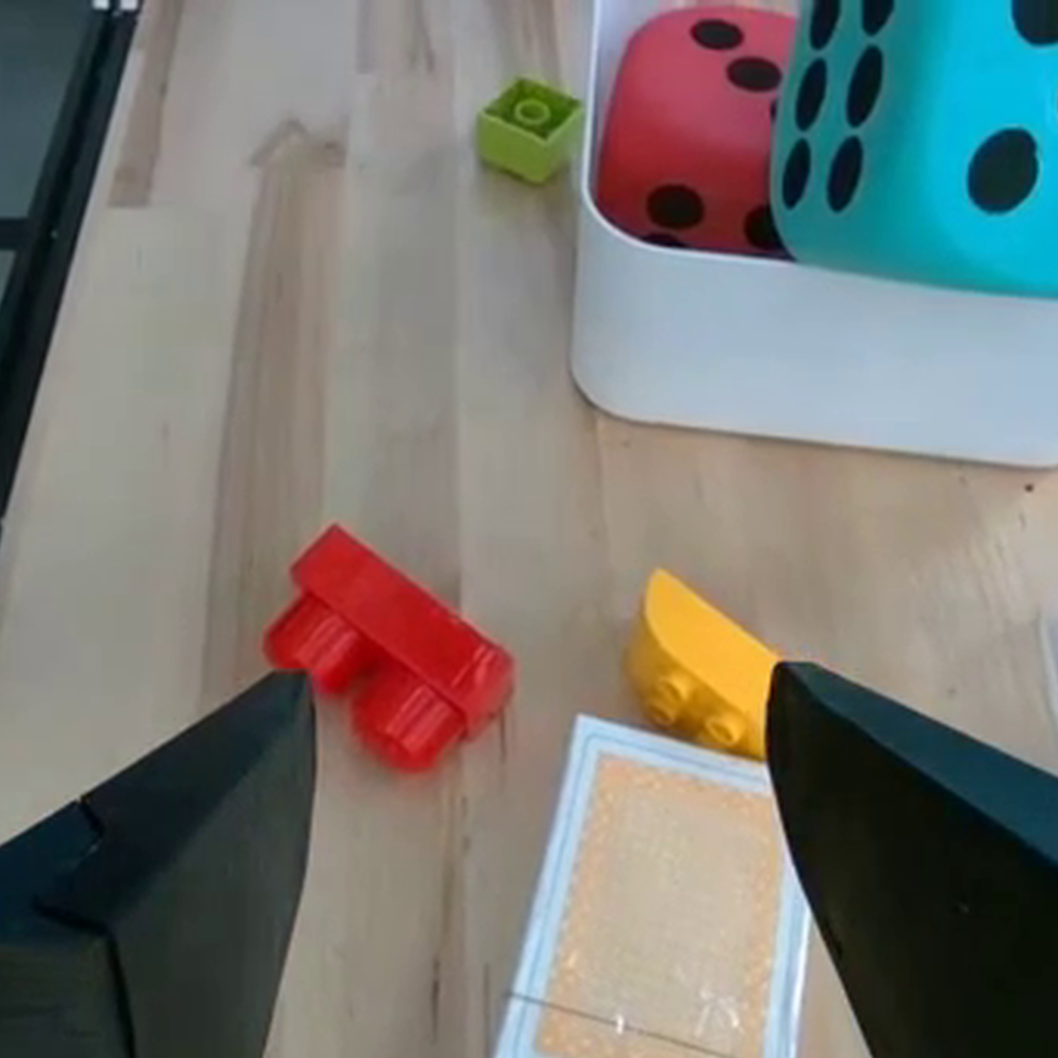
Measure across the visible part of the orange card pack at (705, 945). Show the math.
Actual span ≈ 6.6 cm
Edges: (532, 902), (805, 970)
Span in pixels = √((805 - 532)² + (970 - 902)²) = 281 px
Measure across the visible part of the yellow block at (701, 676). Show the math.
Actual span ≈ 3.6 cm
Edges: (687, 736), (718, 610)
Span in pixels = √((718 - 687)² + (736 - 610)²) = 130 px
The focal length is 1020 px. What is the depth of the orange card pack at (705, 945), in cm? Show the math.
Distance = focal length · actual span / span in pixels = 1020 · 6.6 / 281 = 24.0 cm
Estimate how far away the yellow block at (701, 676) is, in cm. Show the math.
Distance = focal length · actual span / span in pixels = 1020 · 3.6 / 130 = 28.2 cm
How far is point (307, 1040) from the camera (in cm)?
23.8
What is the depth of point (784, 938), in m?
0.240
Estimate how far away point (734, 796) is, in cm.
25.6
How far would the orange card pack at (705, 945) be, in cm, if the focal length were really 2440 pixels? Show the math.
Distance = focal length · actual span / span in pixels = 2440 · 6.6 / 281 = 57.3 cm
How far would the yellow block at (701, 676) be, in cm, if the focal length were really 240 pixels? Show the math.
Distance = focal length · actual span / span in pixels = 240 · 3.6 / 130 = 6.6 cm
